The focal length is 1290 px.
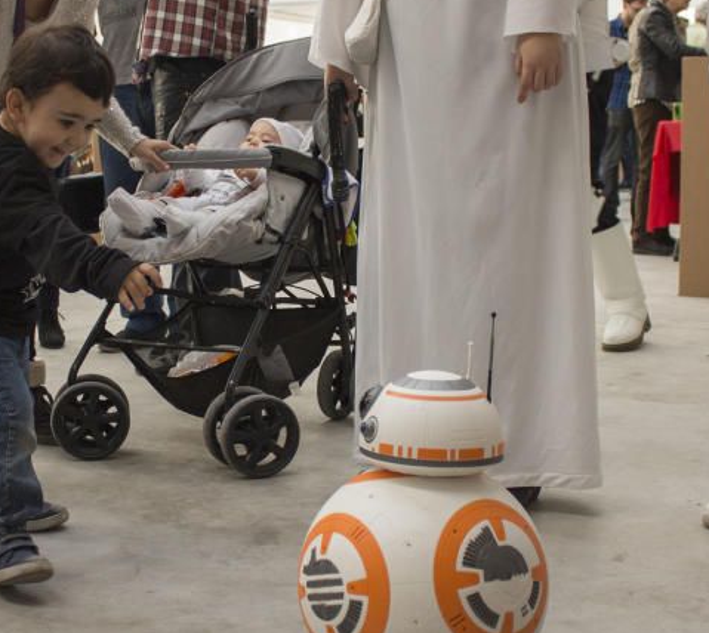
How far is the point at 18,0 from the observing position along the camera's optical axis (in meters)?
2.54

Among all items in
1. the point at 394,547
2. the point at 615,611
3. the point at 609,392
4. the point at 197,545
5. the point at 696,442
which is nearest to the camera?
the point at 394,547

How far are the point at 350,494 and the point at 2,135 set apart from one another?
0.88m

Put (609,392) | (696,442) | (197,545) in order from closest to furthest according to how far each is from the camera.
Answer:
(197,545) → (696,442) → (609,392)

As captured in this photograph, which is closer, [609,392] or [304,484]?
[304,484]

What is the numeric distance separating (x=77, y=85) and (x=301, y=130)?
134 cm

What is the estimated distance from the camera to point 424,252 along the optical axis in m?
2.29

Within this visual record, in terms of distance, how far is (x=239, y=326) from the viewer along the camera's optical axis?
2.94 m

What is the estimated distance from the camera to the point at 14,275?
2042 mm

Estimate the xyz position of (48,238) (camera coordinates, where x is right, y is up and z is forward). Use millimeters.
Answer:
(-436, 111, 1873)

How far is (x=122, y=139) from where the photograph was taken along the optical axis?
2672 mm

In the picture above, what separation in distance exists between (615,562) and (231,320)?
1.19 metres

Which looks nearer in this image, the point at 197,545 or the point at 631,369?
the point at 197,545

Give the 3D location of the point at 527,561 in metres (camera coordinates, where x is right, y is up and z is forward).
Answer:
(0.19, -0.27, 1.45)

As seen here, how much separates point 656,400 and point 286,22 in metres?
19.9

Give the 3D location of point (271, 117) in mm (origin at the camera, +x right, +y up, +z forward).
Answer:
(-208, 501, 3267)

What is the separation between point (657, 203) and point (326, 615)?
5.01 m

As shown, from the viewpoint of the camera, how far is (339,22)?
2383 millimetres

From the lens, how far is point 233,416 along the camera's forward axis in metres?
2.56

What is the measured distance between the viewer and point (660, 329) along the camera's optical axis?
425cm

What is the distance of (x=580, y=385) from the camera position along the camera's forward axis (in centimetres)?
225

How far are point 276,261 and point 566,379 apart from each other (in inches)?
31.0
